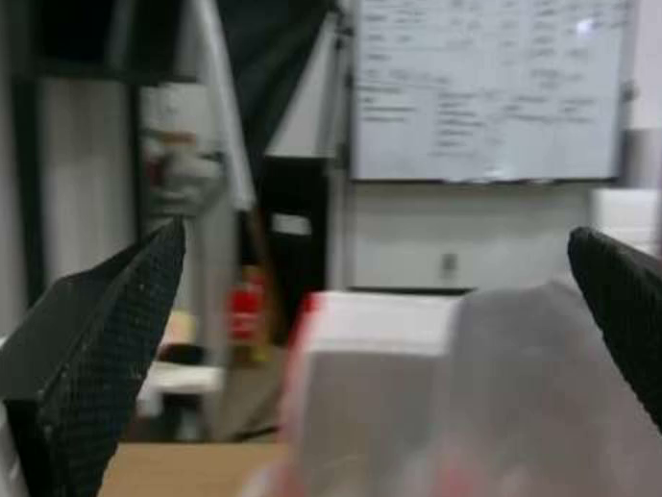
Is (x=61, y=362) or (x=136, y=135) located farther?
(x=136, y=135)

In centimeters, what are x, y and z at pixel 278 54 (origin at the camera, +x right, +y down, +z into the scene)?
(-13.3, -36.8, 115.8)

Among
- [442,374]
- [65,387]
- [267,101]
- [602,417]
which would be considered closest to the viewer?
[65,387]

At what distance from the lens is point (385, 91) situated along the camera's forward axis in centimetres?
227.8

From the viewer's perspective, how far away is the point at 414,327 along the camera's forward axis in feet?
1.061

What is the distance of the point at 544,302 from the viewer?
30.1cm

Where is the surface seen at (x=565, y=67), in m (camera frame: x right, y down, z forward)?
(1.160, -0.672, 2.254)

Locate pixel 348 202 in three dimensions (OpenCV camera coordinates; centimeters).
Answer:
(9.5, -19.4, 257.4)

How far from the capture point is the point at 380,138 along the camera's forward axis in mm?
2344

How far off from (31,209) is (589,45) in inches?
94.29

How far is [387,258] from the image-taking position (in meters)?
2.658

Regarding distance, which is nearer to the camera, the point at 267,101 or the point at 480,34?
the point at 267,101

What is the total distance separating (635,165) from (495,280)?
33.07 inches

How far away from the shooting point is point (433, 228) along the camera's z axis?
261.9cm

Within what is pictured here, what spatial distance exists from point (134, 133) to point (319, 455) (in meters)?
1.077

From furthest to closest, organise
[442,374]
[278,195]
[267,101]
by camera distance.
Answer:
[278,195] → [267,101] → [442,374]

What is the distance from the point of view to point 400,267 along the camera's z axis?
8.766 feet

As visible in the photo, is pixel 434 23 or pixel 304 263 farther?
pixel 304 263

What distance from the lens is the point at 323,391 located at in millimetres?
297

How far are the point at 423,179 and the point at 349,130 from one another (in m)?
0.427

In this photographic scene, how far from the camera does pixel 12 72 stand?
708 millimetres

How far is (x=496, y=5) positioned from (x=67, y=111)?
1.948 metres

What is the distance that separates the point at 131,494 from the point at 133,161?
757 mm
